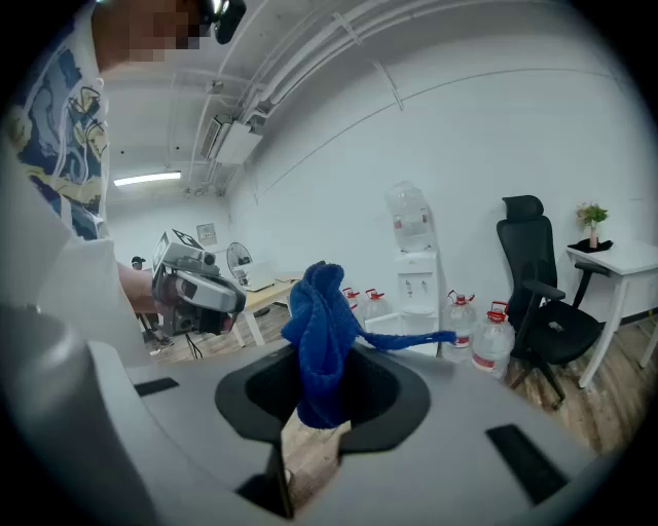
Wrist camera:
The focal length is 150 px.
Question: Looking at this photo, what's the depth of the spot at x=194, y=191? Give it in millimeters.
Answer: 3093 mm

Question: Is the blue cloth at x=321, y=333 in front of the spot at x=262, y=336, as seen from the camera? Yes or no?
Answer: yes

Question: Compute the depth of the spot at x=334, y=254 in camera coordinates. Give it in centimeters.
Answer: 174.3 cm

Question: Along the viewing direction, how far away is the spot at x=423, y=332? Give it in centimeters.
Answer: 105.1 cm

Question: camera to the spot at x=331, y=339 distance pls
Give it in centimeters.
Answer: 8.9 cm

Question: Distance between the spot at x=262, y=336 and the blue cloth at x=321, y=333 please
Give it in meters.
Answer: 2.318 m

